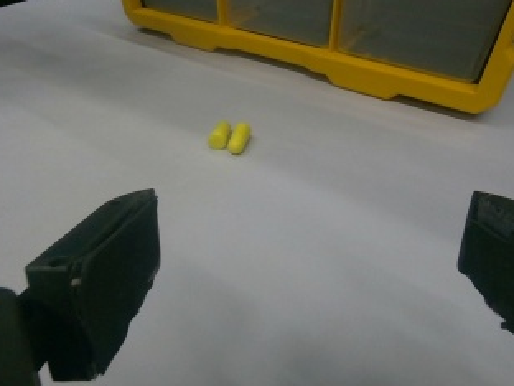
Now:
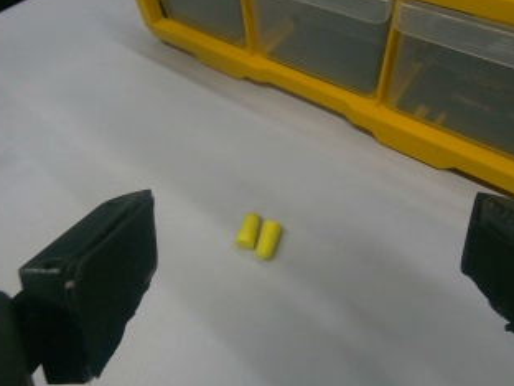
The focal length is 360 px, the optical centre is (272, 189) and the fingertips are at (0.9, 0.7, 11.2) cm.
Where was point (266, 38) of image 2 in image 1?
[234, 15]
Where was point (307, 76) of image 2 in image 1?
[270, 38]
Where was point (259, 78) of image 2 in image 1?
[228, 46]
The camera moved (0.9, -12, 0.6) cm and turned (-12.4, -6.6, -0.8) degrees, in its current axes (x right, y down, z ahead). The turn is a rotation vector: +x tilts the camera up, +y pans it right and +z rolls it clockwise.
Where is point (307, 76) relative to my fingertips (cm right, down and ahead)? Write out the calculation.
Match in image 1: (270, 38)
Lens distortion: small
With the camera's turn undone = (270, 38) rotated by (12.4, 6.6, 0.8) degrees = (317, -66)
Shift in y = -66 - 76 = -142 px
Pixels from centre = -66 - 189 = -255 px
Depth = (focal length * move down - pixels from centre * move ahead) / shift = (360 * (-12) - (-255) * 0.6) / (-142) = (-4320 - (-153)) / (-142) = -4167 / (-142) = 29.3 cm
Right of the camera = (x - centre x) * depth / focal length = (307 - 272) * 29.3 / 360 = 2.8 cm
Down from the camera = (y - centre y) * depth / focal length = (76 - 189) * 29.3 / 360 = -9.2 cm
Offset = (right, down, depth) - fingertips = (2.8, -9.2, 29.3) - (0.9, 0.7, 11.2) = (1.9, -9.9, 18.1) cm
Is that point where the fingertips would close? no
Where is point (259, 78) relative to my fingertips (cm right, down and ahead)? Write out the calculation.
Match in image 1: (228, 46)
Lens distortion: small
With the camera's turn undone = (228, 46) rotated by (12.4, 6.6, 0.8) degrees = (270, -53)
Shift in y = -53 - 78 = -131 px
Pixels from centre = -53 - 189 = -242 px
Depth = (focal length * move down - pixels from centre * move ahead) / shift = (360 * (-12) - (-242) * 0.6) / (-131) = (-4320 - (-145.2)) / (-131) = -4174.8 / (-131) = 31.9 cm
Right of the camera = (x - centre x) * depth / focal length = (259 - 272) * 31.9 / 360 = -1.2 cm
Down from the camera = (y - centre y) * depth / focal length = (78 - 189) * 31.9 / 360 = -9.8 cm
Offset = (right, down, depth) - fingertips = (-1.2, -9.8, 31.9) - (0.9, 0.7, 11.2) = (-2.1, -10.5, 20.7) cm
Is that point where the fingertips would close? no
